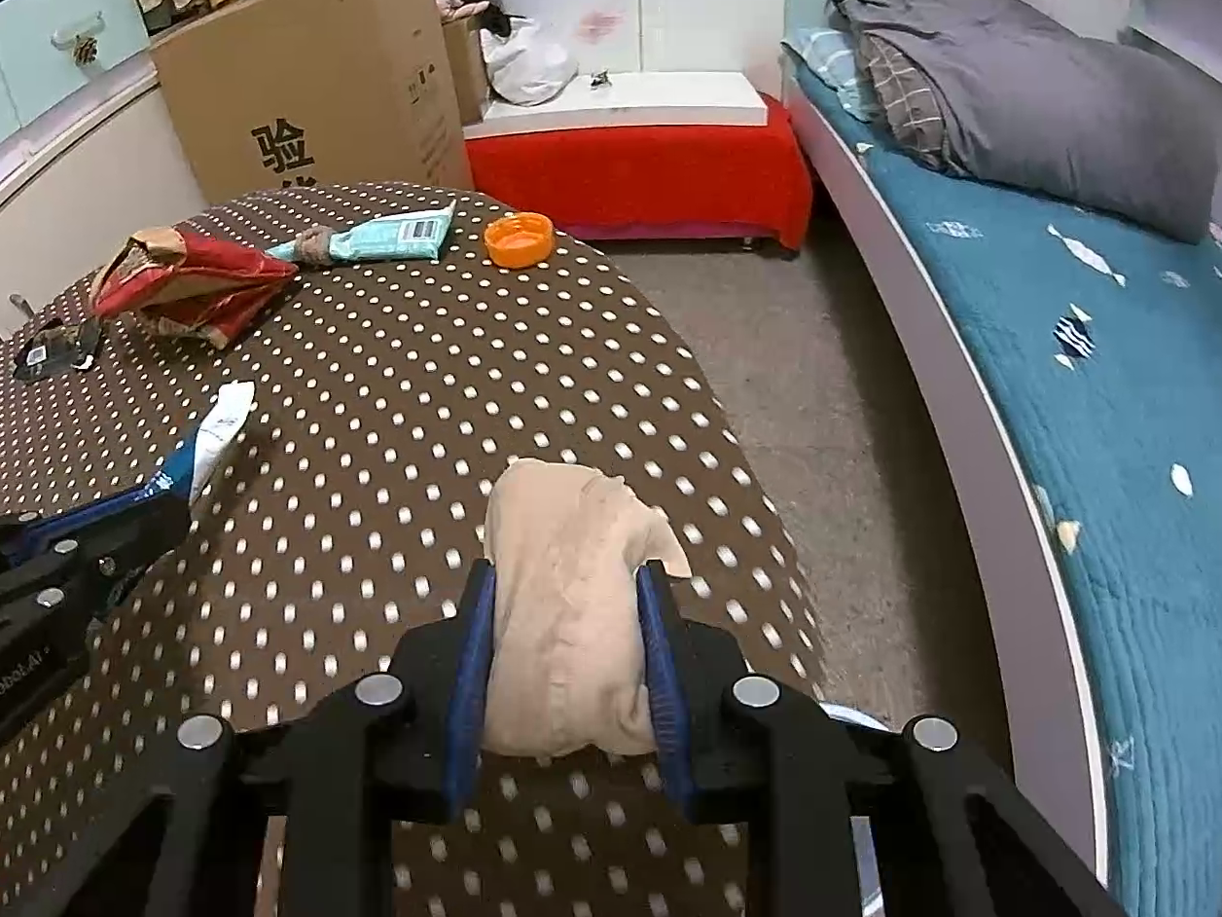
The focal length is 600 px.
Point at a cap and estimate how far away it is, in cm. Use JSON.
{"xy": [518, 239], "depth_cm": 25.2}
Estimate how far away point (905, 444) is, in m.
0.998
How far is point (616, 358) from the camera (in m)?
0.211
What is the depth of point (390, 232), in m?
0.270
